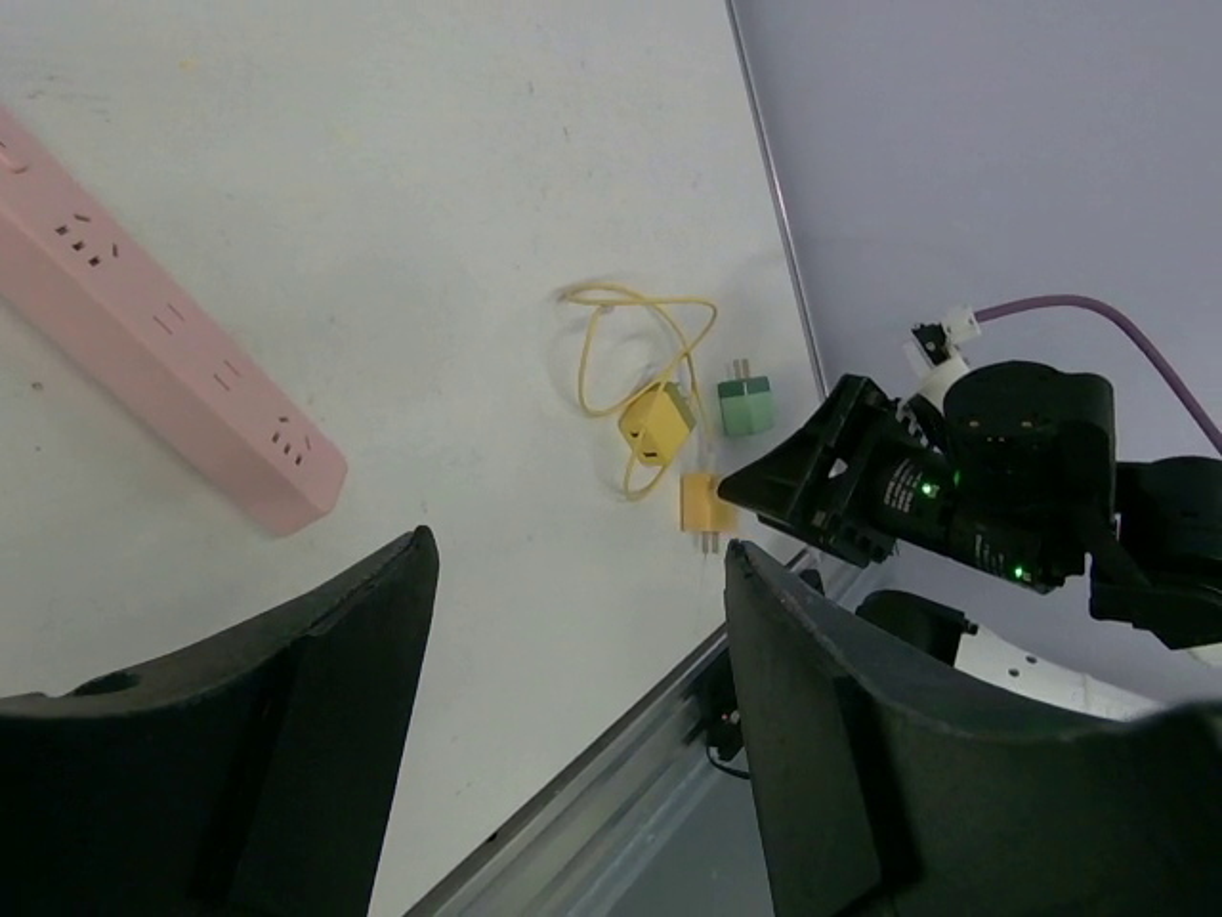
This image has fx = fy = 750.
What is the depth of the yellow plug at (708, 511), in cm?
56.5
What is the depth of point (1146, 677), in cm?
72.2
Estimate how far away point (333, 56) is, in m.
0.369
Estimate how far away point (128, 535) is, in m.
0.288
